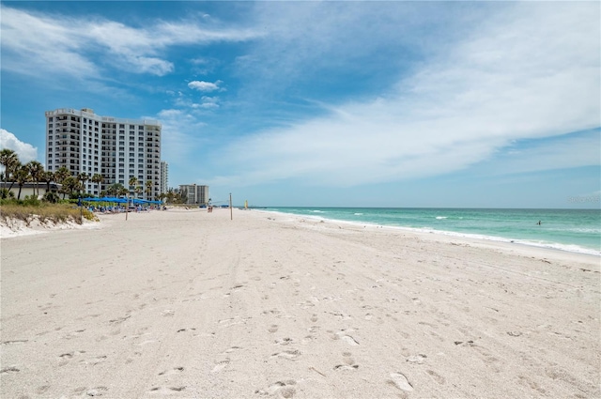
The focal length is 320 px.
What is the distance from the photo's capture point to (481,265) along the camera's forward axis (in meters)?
9.76

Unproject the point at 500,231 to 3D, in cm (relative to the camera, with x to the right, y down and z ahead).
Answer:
(1830, 291, 2905)

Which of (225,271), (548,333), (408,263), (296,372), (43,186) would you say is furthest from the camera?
(43,186)

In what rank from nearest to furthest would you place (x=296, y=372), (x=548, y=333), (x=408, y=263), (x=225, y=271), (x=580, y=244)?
(x=296, y=372) → (x=548, y=333) → (x=225, y=271) → (x=408, y=263) → (x=580, y=244)

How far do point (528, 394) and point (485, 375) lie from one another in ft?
1.22

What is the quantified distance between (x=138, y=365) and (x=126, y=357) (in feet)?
0.94

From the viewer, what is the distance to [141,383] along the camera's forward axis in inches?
115

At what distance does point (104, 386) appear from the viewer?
9.48ft

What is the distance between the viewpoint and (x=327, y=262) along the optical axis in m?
8.95

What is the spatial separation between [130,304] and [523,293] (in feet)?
24.4

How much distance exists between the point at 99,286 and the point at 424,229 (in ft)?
88.9

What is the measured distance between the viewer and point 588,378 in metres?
3.28

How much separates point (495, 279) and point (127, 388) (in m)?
7.96

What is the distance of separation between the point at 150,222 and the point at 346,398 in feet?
97.5

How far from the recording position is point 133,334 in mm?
4004

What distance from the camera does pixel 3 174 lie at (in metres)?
51.2

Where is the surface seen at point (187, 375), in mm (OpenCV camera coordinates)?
(-1075, 1677, 3021)

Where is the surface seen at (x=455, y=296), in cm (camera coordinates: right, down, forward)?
(292, 182, 598)

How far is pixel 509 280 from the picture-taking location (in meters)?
7.71

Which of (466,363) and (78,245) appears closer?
(466,363)

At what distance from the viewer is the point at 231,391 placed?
9.16 ft

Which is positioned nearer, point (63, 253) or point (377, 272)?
point (377, 272)
